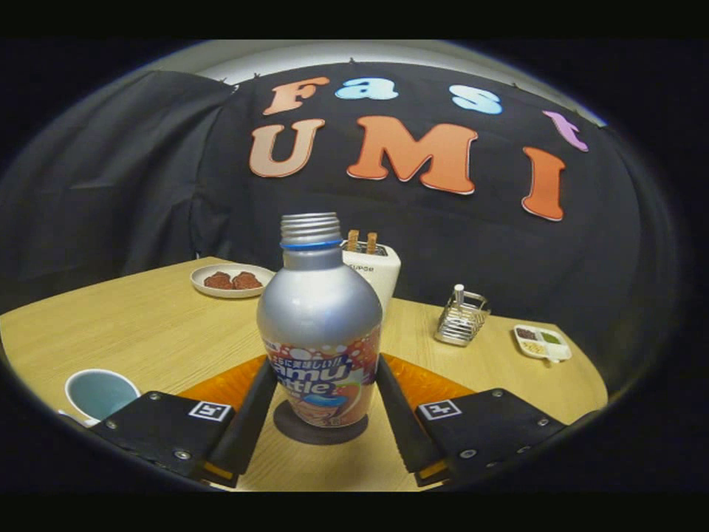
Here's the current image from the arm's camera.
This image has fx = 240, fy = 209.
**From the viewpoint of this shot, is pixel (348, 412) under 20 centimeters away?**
Yep

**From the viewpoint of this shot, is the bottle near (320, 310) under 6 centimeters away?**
Nope

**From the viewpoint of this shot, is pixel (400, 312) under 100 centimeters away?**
Yep

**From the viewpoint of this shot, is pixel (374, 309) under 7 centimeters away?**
Nope

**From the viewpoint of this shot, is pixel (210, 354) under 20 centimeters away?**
Nope

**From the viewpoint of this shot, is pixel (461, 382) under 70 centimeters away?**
Yep

